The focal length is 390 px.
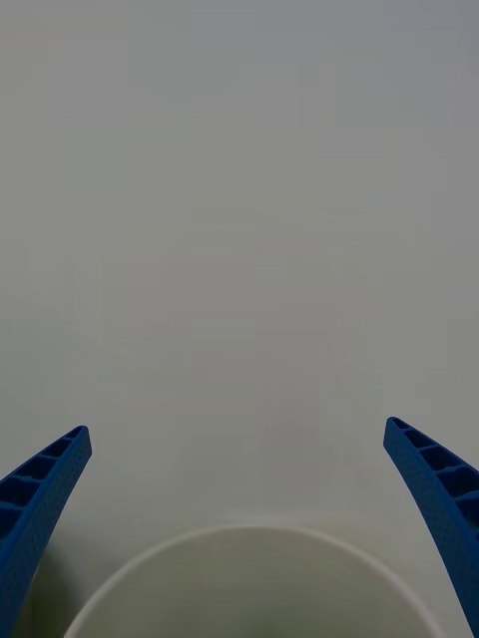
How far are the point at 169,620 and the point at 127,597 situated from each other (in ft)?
0.152

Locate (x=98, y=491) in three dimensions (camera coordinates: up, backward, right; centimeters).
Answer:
(-14.5, -32.6, -11.7)

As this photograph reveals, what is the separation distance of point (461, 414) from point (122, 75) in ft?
1.363

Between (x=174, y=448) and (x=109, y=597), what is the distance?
0.109 metres

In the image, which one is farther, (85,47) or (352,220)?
(85,47)

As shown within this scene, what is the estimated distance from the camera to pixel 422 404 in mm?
314

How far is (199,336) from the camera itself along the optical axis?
0.333 metres

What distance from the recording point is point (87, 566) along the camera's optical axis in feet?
1.079

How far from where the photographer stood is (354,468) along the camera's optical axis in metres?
0.307

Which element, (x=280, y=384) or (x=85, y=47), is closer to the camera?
(x=280, y=384)

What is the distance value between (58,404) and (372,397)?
26.5cm

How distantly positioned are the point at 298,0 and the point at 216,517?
17.58 inches

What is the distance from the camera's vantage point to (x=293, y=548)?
0.943 ft

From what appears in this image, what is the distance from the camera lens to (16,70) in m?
0.357

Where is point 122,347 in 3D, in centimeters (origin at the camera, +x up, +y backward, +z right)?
(-2.4, -33.4, -9.9)

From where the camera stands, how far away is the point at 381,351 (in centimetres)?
32.0

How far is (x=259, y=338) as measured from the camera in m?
0.330

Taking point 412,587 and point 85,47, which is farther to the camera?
point 85,47

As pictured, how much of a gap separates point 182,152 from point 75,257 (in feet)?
0.435

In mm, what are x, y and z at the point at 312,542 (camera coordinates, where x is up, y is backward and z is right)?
(-163, -283, 54)

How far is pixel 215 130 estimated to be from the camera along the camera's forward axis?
1.133 ft
